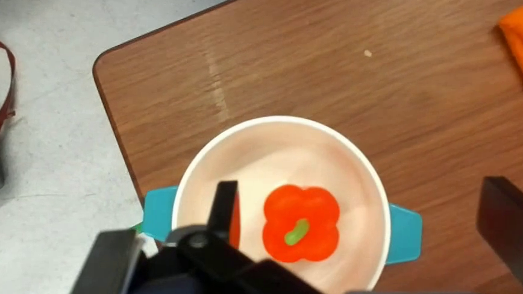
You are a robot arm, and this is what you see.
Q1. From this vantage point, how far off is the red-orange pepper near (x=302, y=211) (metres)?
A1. It's 0.249 m away.

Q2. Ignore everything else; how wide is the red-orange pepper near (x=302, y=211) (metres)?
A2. 0.040 m, roughly.

